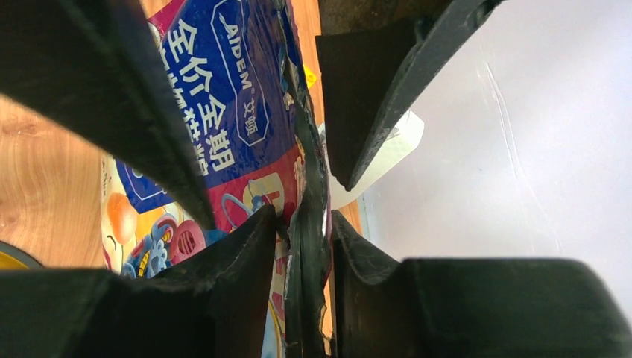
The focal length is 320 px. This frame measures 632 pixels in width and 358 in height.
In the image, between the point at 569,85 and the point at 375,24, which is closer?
the point at 375,24

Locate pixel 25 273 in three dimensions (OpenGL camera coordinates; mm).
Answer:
(-32, -11, -35)

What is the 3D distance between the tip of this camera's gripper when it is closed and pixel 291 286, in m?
0.042

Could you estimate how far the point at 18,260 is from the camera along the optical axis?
291mm

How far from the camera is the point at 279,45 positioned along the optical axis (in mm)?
122

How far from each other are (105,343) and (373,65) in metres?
0.068

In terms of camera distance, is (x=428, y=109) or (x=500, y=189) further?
(x=428, y=109)

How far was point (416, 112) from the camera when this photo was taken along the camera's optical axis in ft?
1.505

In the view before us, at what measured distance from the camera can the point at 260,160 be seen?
0.478 ft

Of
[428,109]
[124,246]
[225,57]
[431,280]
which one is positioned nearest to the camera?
[431,280]

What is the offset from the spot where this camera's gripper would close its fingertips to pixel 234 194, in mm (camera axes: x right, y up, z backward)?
(-33, 9, -10)

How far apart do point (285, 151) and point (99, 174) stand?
0.308m

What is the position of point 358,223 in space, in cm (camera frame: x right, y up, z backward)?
(7.5, -7.5, -52.0)

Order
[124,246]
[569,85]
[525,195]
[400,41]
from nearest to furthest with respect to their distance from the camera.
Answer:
[400,41]
[124,246]
[569,85]
[525,195]

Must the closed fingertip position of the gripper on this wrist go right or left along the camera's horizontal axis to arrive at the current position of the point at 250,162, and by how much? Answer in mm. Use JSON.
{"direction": "left", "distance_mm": 24}

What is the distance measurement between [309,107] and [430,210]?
0.365 meters

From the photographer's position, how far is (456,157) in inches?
15.96

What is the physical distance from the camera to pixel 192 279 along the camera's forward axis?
68 mm

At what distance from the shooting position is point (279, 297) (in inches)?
5.24

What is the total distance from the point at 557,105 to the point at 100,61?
39.0 centimetres

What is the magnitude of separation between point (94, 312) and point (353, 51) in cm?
7.1

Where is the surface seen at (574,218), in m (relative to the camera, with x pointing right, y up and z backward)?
(0.251, -0.040, -0.303)

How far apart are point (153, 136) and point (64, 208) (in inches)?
13.65

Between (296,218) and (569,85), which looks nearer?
(296,218)

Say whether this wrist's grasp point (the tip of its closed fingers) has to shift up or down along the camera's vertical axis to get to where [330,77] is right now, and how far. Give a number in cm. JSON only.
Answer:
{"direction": "up", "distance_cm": 4.7}

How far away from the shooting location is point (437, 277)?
3.4 cm

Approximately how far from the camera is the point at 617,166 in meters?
0.279
